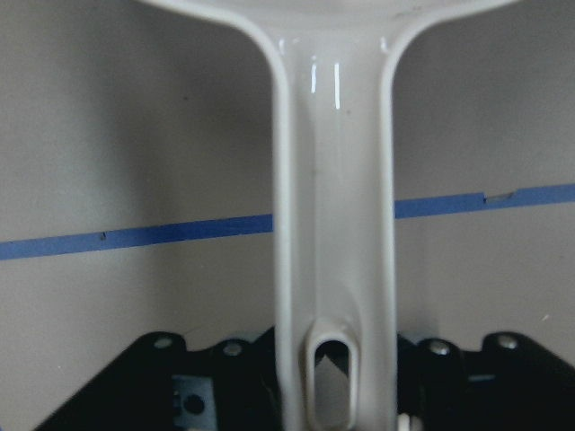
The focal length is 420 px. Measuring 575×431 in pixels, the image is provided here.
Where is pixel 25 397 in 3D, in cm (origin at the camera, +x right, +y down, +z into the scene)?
(-16.0, 10.9, 24.8)

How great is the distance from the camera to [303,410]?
129 mm

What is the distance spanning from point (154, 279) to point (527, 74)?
0.679 ft

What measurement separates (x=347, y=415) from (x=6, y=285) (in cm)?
19.1

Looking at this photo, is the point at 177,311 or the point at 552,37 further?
the point at 177,311

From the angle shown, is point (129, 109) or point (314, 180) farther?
point (129, 109)

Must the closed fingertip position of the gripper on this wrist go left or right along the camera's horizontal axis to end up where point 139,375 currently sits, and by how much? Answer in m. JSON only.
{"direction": "left", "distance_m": 0.048}

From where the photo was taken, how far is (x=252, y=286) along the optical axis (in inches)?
8.89

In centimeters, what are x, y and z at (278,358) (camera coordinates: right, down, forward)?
(-0.5, 4.3, 12.6)

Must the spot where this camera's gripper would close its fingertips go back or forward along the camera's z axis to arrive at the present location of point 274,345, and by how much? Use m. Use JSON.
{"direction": "back", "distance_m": 0.031}

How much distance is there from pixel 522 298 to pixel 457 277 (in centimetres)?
4.2

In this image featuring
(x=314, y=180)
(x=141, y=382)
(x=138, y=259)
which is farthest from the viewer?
(x=138, y=259)

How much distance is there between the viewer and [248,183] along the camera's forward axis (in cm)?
20.4

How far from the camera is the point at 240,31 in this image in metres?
0.178

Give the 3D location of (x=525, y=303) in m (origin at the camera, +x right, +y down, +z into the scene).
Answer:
(0.130, 0.051, 0.237)

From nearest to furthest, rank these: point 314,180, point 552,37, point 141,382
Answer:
point 141,382 < point 314,180 < point 552,37

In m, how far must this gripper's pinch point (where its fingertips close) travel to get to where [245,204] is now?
0.075

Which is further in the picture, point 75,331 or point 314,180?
point 75,331

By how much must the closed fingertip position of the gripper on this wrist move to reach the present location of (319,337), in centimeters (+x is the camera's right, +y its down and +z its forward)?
(-0.4, -0.1, -3.1)

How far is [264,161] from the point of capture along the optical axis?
20.0 centimetres

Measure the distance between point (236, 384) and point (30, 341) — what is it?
0.654ft

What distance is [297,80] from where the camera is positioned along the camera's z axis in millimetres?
149

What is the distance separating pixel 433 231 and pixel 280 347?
0.123 metres

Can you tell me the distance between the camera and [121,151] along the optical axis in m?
0.196

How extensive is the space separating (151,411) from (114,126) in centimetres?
13.8

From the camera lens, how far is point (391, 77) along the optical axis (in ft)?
0.554

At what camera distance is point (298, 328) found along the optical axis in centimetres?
13.0
